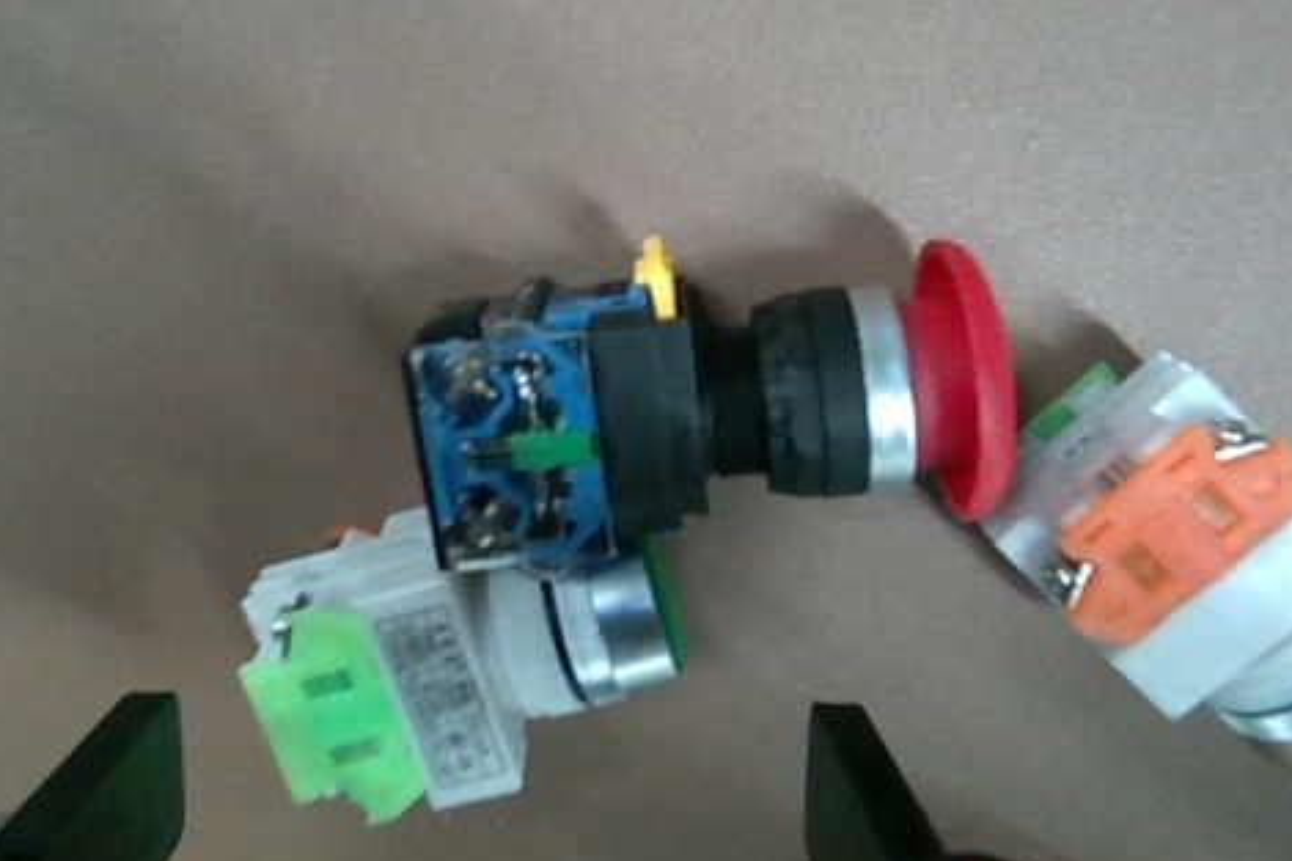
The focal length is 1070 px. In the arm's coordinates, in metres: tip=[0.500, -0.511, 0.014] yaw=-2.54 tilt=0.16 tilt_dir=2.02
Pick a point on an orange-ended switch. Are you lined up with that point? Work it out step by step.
Orange-ended switch: pixel (1180, 521)
Spot straight below the gripper: (497, 764)
Offset right in the picture ≈ 0.093 m
Offset up in the picture ≈ 0.043 m
Picture right, in the arm's axes = (cos(yaw), sin(yaw)) = (cos(-2.54), sin(-2.54)) = (-0.824, -0.566)
Picture up, in the arm's axes = (-sin(yaw), cos(yaw)) = (0.566, -0.824)
Move = offset right × picture right + offset up × picture up = 0.093 × (-0.824, -0.566) + 0.043 × (0.566, -0.824) = (-0.052, -0.088) m
Goal = tip + move = (0.500, -0.511) + (-0.052, -0.088) = (0.448, -0.599) m
Distance to move = √((-0.052)² + (-0.088)²) = 0.102 m
Lined up (within 0.02 m)? 0.102 ≥ 0.02, so no
